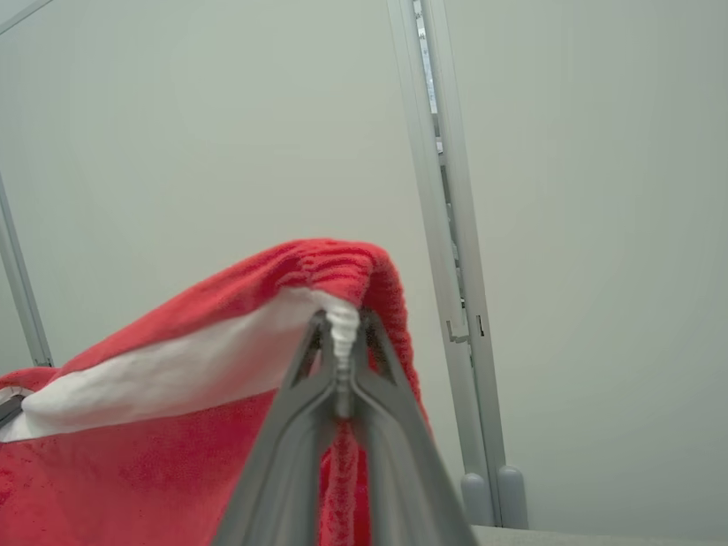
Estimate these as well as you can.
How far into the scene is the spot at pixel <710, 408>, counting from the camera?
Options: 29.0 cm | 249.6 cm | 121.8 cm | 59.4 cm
59.4 cm
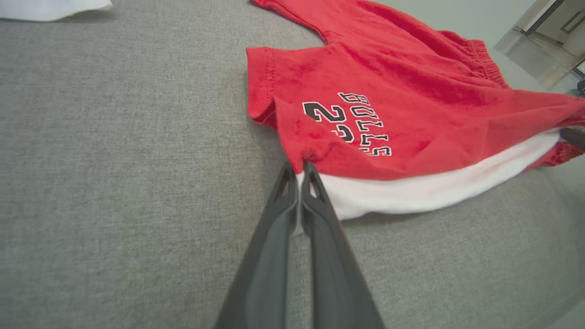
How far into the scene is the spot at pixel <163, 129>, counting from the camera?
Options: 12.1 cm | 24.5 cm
12.1 cm
